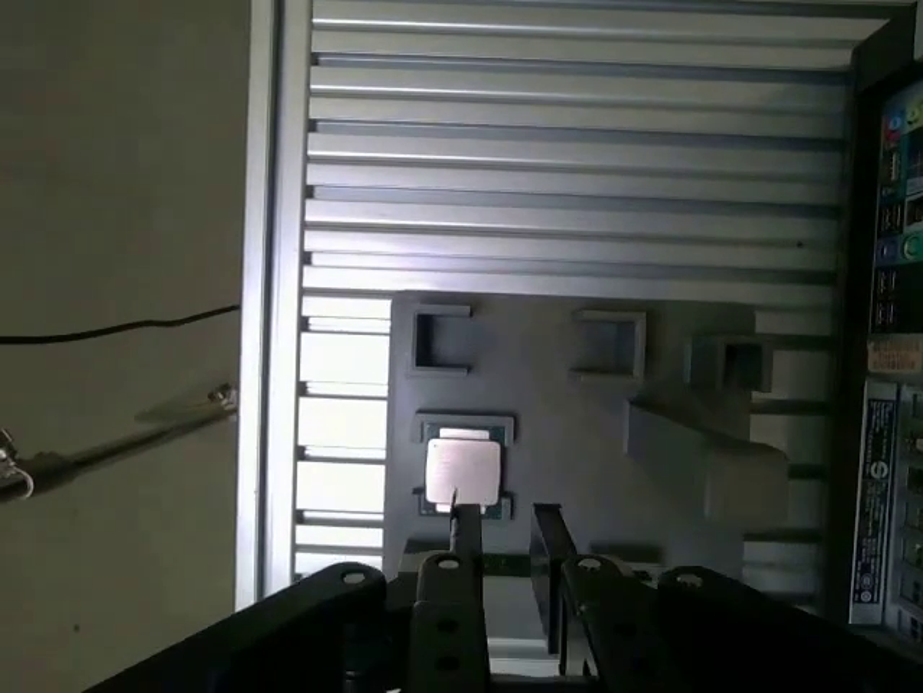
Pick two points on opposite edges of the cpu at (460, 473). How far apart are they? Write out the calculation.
Real size ≈ 4.3 cm
Edge pixels: (426, 473), (501, 473)
Size in the image = 501 - 426 = 75 px
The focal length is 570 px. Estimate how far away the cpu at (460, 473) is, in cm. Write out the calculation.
Distance = focal length · real size / size in the image = 570 · 4.3 / 75 = 32.7 cm
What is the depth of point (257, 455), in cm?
34.8
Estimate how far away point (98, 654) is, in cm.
119.3
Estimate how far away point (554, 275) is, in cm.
34.2
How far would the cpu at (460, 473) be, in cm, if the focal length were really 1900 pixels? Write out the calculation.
Distance = focal length · real size / size in the image = 1900 · 4.3 / 75 = 108.9 cm
